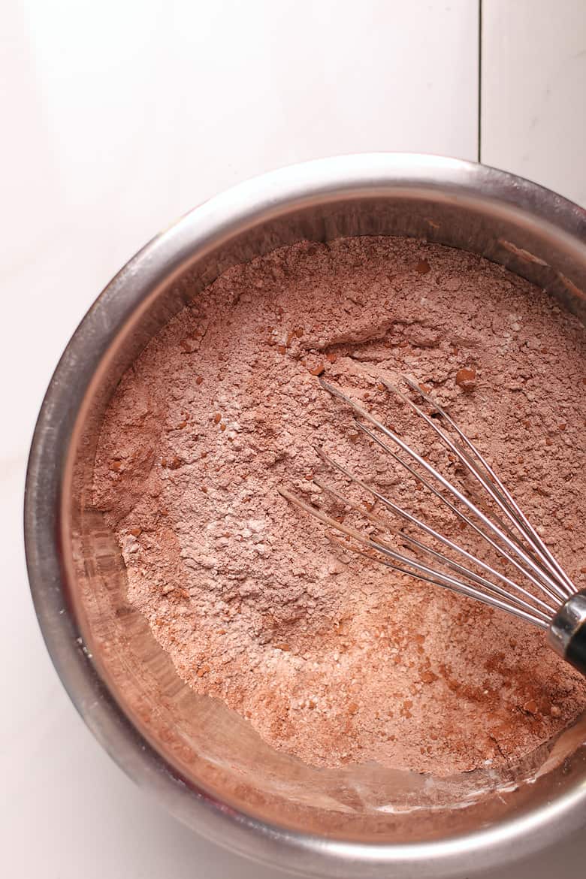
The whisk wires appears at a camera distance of 0.278 m.
